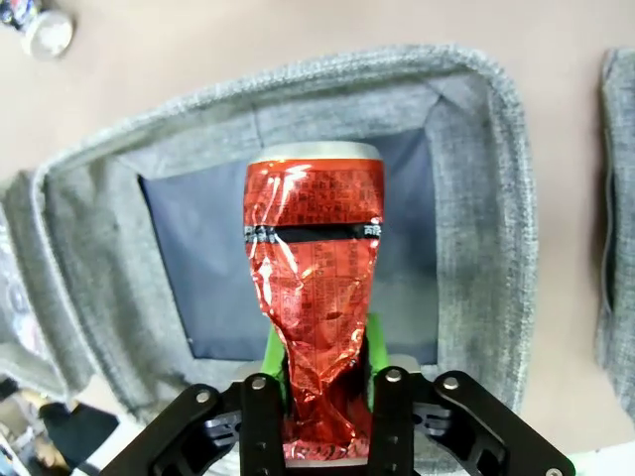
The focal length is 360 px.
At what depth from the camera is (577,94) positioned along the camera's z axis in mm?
160

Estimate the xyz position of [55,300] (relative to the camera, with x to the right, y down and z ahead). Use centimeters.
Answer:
(-23.3, 4.9, 26.4)

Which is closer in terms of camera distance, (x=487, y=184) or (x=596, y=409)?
(x=487, y=184)

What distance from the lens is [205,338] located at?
287mm

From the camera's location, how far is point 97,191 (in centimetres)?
24.4

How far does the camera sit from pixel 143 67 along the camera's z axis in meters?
0.234

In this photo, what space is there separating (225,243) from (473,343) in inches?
7.03

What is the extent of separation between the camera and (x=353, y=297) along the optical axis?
0.113 meters

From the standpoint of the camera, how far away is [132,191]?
0.254m

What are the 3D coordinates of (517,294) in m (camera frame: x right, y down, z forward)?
(0.088, 0.021, 0.140)

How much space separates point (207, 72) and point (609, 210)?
0.270 metres

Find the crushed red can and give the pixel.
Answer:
[312,297]

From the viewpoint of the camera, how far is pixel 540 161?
0.180 metres

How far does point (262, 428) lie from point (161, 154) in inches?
8.19

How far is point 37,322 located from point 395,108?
1.053 ft

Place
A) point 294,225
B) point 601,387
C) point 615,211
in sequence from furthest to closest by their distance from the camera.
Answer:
point 601,387 → point 615,211 → point 294,225

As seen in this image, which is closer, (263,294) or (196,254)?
(263,294)

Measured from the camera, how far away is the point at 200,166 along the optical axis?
0.236m
